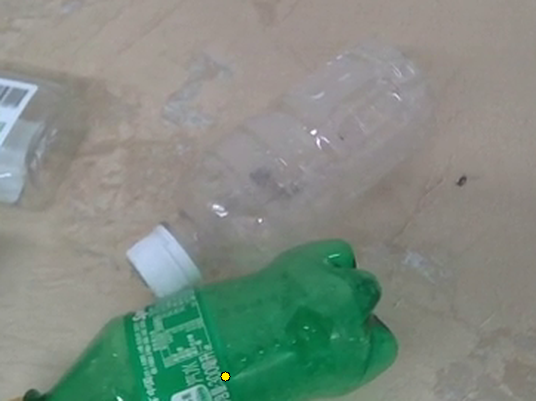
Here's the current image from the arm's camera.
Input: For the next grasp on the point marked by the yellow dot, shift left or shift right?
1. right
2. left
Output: 2.
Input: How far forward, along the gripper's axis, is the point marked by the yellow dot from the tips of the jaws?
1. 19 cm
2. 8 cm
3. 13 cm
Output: 2.
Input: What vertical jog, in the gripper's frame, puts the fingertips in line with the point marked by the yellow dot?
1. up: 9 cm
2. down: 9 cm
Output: 2.
